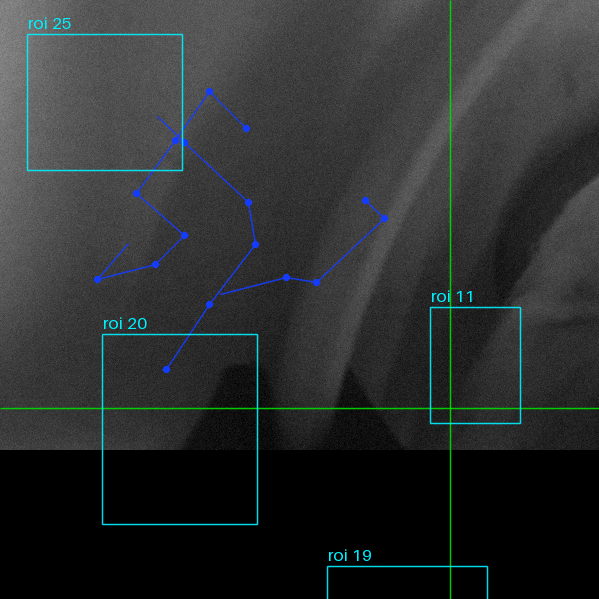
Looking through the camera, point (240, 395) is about 0.104m away.
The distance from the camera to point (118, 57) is 0.112m.
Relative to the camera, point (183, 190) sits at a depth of 0.120m.
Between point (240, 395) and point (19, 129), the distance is 0.047m.
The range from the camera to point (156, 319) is 0.123m.
